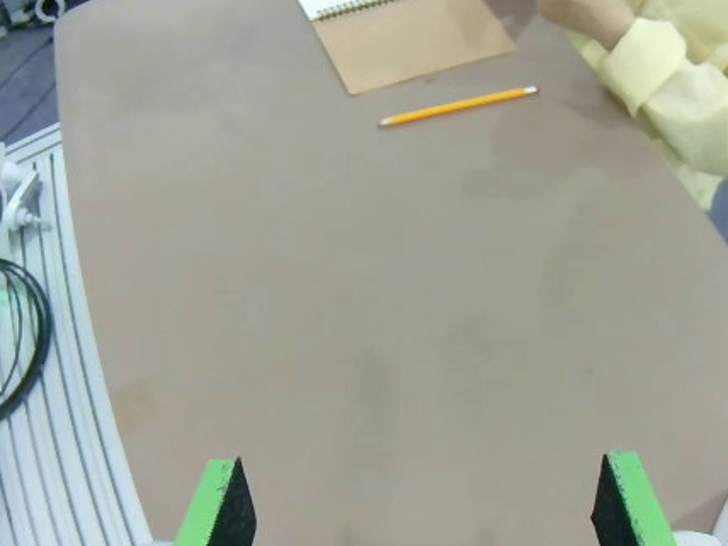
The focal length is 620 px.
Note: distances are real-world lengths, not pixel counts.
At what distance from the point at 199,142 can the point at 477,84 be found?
30.3 centimetres

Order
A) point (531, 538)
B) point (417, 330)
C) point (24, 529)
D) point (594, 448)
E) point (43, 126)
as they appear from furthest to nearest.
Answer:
1. point (43, 126)
2. point (24, 529)
3. point (417, 330)
4. point (594, 448)
5. point (531, 538)

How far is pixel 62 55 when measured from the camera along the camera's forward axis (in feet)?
2.34

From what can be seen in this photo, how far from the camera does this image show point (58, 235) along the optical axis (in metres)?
0.74

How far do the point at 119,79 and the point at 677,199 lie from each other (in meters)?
0.64

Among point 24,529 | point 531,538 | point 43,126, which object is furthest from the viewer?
point 43,126

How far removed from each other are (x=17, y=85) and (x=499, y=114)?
2021mm

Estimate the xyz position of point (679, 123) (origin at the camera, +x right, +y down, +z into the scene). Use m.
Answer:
(0.322, -0.159, 0.569)

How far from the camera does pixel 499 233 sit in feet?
1.83

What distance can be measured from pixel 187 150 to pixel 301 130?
121mm

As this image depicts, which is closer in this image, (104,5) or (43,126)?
(104,5)

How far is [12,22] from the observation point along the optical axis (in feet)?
6.74

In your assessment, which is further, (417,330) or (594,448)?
(417,330)

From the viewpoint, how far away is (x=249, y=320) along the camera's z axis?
52.9 cm

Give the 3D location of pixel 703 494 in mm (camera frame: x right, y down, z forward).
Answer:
(279, 184, 436)

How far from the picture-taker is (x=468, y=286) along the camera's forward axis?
53.4 cm

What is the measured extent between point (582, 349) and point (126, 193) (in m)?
0.47

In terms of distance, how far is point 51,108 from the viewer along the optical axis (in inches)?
74.71

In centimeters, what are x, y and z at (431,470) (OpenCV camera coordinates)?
(5.1, 15.4, 46.3)

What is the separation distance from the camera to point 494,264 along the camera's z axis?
54.4 cm

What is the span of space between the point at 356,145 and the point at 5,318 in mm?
489

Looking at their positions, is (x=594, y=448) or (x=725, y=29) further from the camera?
(x=725, y=29)

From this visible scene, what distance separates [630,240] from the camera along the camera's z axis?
550 millimetres
